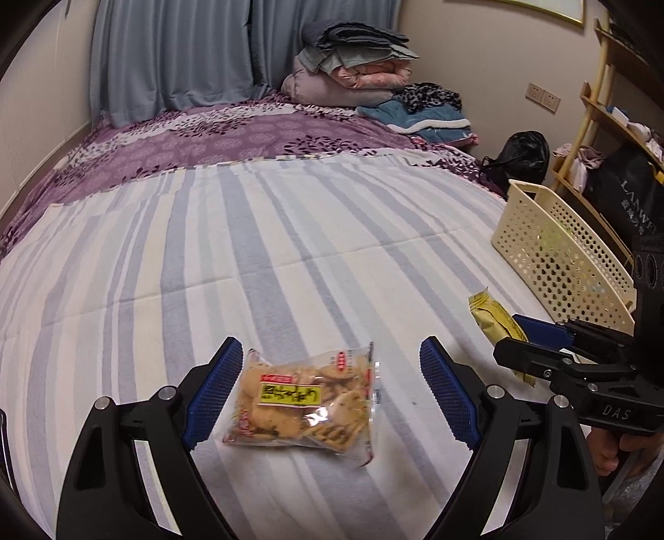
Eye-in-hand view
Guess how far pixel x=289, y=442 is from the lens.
About 11.7 centimeters

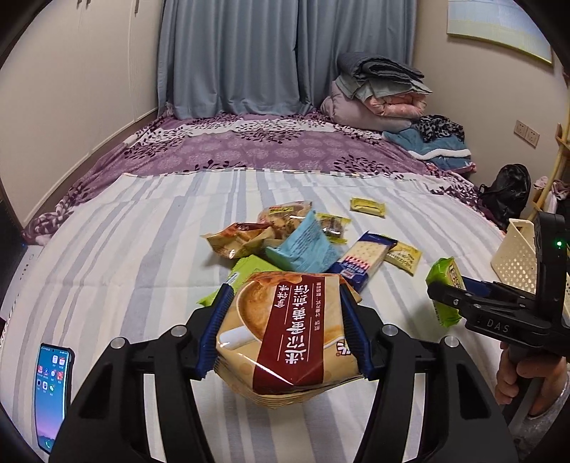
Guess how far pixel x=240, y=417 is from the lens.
About 14.3 centimeters

